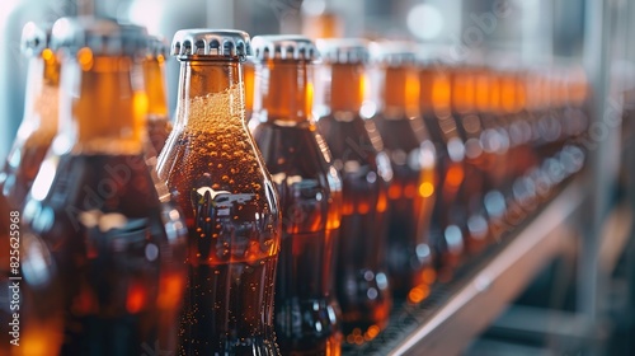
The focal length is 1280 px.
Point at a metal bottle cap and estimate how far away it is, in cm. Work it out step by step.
Position in the image: (99, 36)
Edges: (53, 32), (146, 41)
Size in the image = √((146 − 53)² + (41 − 32)²) = 93 px
Actual size ≈ 3.3 cm
Distance = focal length × actual size / size in the image = 1280 × 3.3 / 93 = 45.4 cm
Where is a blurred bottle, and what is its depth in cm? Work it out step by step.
Position in the image: (357, 187)
Edges: (342, 40), (370, 337)
Size in the image = √((370 − 342)² + (337 − 40)²) = 298 px
Actual size ≈ 16.0 cm
Distance = focal length × actual size / size in the image = 1280 × 16.0 / 298 = 68.7 cm
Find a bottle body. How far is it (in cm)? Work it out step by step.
Position in the image: (405, 173)
Edges: (398, 46), (415, 300)
Size in the image = √((415 − 398)² + (300 − 46)²) = 255 px
Actual size ≈ 15.7 cm
Distance = focal length × actual size / size in the image = 1280 × 15.7 / 255 = 78.8 cm
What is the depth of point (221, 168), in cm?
52.3
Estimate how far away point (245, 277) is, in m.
0.534
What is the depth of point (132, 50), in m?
0.457
